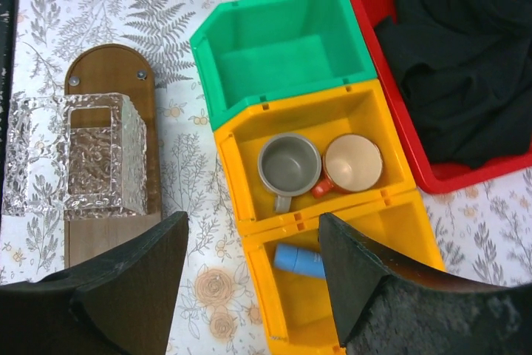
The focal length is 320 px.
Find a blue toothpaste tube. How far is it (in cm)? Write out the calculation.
Position in the image: (298, 259)
Opposite edges: (298, 273), (304, 248)
Apparent span = sqrt((304 - 298)**2 + (273 - 248)**2) = 26 px
Real span ~ 2.7 cm
Depth = focal length * real span / apparent span = 320 * 2.7 / 26 = 33.2 cm
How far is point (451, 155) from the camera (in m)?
0.36
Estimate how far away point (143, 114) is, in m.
0.36
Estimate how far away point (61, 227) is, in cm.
35.7
